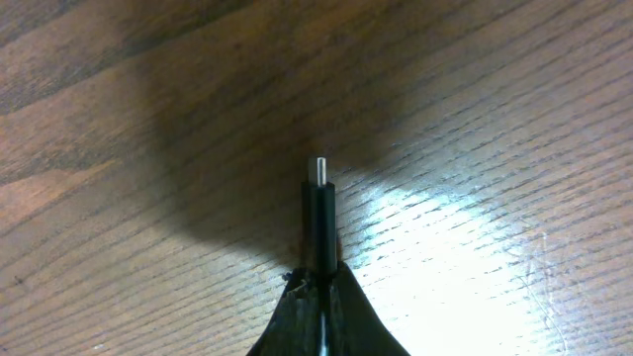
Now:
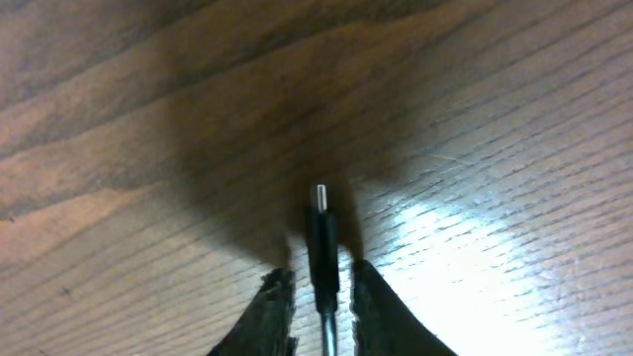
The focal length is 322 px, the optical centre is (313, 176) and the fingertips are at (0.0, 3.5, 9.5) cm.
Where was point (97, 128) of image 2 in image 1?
[38, 101]
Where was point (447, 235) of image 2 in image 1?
[416, 212]
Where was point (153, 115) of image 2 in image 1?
[100, 87]
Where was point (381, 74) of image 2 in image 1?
[342, 40]
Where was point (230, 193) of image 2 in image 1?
[189, 171]
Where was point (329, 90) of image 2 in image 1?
[288, 58]
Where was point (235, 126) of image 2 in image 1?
[190, 98]
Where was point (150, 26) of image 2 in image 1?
out of view
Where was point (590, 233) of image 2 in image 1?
[558, 207]
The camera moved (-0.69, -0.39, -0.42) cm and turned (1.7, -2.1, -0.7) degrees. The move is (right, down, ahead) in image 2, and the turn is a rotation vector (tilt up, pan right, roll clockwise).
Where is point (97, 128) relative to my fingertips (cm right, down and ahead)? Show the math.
Match in image 1: (38, 101)
Lens distortion: small
Without the rotation = (38, 101) rotated by (-1.7, 2.1, 0.7) degrees = (60, 110)
Disparity in x = 60 − 97 = -37 px
Pixels from centre = 60 − 313 = -253 px
Depth = (focal length × move right − pixels from centre × move ahead) ÷ disparity = (322 × (-0.69) − (-253) × (-0.42)) ÷ (-37) = (-222.18 − 106.26) ÷ (-37) = -328.44 ÷ (-37) = 8.9 cm
Right of the camera = (x − centre x) × depth ÷ focal length = (97 − 313) × 8.9 ÷ 322 = -6.0 cm
Down from the camera = (y − centre y) × depth ÷ focal length = (128 − 176) × 8.9 ÷ 322 = -1.3 cm
Offset = (right, down, depth) − fingertips = (-6.0, -1.3, 8.9) − (0.0, 3.5, 9.5) = (-6.0, -4.8, -0.6) cm
Between the fingers? no
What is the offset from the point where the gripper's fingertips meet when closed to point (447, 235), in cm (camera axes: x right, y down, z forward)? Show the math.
Match in image 1: (416, 212)
Lens distortion: small
Without the rotation = (416, 212) rotated by (-1.7, 2.1, 0.7) degrees = (429, 224)
Disparity in x = 429 − 447 = -18 px
Pixels from centre = 429 − 313 = 116 px
Depth = (focal length × move right − pixels from centre × move ahead) ÷ disparity = (322 × (-0.69) − 116 × (-0.42)) ÷ (-18) = (-222.18 − (-48.72)) ÷ (-18) = -173.46 ÷ (-18) = 9.6 cm
Right of the camera = (x − centre x) × depth ÷ focal length = (447 − 313) × 9.6 ÷ 322 = 4.0 cm
Down from the camera = (y − centre y) × depth ÷ focal length = (235 − 176) × 9.6 ÷ 322 = 1.8 cm
Offset = (right, down, depth) − fingertips = (4.0, 1.8, 9.6) − (0.0, 3.5, 9.5) = (4.0, -1.7, 0.1) cm
Between the fingers? maybe
